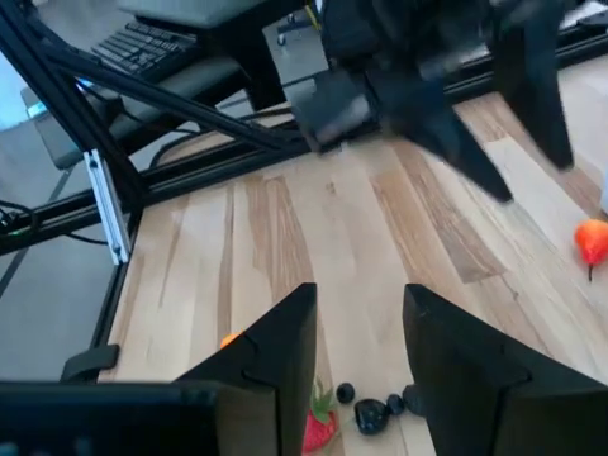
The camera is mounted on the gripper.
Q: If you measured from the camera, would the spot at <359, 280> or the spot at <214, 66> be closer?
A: The spot at <359, 280>
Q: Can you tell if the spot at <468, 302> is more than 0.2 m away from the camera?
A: Yes
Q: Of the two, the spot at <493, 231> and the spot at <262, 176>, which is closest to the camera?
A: The spot at <493, 231>
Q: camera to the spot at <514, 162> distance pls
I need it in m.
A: 0.443 m
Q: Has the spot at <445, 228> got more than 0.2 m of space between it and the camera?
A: Yes
